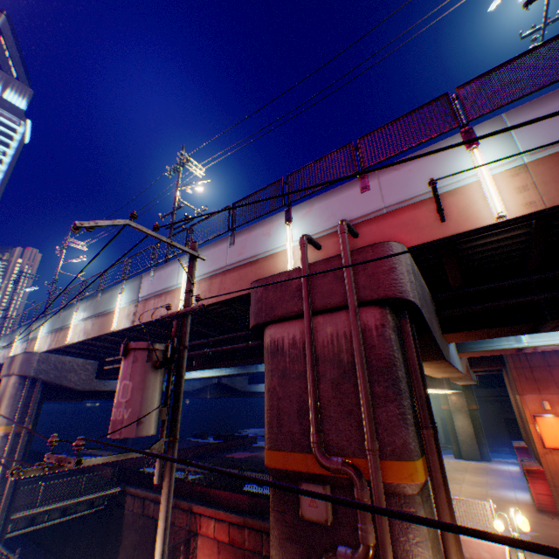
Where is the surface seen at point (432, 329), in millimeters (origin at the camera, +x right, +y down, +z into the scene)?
(3796, 1244, 6922)

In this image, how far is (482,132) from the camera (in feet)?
20.9

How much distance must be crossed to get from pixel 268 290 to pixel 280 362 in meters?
1.93

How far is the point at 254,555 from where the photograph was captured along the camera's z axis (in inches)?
577

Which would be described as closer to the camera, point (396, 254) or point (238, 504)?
point (396, 254)

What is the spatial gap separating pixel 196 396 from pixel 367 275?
27021 mm

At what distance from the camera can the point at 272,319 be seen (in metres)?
7.17

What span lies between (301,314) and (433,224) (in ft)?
12.1

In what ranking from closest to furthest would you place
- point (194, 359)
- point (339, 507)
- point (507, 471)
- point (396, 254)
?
point (396, 254) → point (339, 507) → point (194, 359) → point (507, 471)

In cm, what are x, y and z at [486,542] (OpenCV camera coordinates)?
(756, 964, 1023)

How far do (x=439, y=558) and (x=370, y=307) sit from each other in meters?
4.50

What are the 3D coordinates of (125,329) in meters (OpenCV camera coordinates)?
(-7.33, 2.39, 13.28)

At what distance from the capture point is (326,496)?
1.89m

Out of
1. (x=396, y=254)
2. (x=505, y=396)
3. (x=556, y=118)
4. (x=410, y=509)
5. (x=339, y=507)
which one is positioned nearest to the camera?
(x=396, y=254)

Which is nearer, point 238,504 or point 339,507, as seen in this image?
point 339,507

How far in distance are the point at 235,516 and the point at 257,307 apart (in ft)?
49.5

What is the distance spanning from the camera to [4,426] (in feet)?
52.9

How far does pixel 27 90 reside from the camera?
57531 millimetres

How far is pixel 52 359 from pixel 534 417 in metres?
29.5

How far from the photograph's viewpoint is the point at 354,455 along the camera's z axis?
5188mm

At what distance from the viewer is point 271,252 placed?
907cm

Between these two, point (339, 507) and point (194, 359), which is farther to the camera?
point (194, 359)

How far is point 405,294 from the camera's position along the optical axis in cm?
566
